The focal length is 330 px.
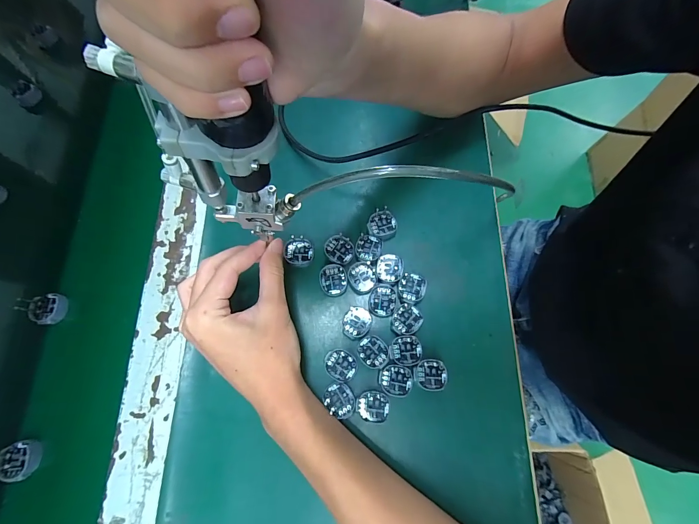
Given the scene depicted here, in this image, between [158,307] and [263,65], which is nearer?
[263,65]

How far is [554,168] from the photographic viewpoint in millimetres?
1186

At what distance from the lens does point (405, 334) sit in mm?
287

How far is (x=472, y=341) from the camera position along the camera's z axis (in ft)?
0.955

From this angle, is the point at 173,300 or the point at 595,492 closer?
the point at 173,300

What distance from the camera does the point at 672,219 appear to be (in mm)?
223

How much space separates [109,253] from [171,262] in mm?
117

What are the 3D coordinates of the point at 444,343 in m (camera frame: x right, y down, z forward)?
(0.084, 0.072, 0.289)

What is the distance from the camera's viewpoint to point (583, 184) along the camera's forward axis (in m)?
1.174

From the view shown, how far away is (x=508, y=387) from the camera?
27.8cm

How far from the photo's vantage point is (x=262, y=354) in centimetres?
23.4

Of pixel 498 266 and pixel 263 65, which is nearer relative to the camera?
pixel 263 65

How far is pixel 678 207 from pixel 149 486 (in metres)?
0.441

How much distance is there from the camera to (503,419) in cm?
27.3

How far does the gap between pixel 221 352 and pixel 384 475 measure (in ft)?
0.478

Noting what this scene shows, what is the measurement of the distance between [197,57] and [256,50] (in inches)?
0.73

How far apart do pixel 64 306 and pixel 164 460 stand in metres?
0.176

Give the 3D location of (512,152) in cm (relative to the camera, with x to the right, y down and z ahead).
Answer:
(59.9, -40.0, 119.8)

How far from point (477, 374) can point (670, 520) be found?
1.161m

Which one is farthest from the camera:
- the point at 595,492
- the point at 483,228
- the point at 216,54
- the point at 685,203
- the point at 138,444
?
the point at 595,492

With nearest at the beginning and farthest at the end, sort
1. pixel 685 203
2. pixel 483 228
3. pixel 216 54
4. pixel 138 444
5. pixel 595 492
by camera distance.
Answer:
pixel 216 54 → pixel 685 203 → pixel 138 444 → pixel 483 228 → pixel 595 492

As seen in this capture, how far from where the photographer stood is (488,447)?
0.268 metres

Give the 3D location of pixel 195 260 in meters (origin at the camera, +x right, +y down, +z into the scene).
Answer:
(-0.151, -0.001, 0.318)
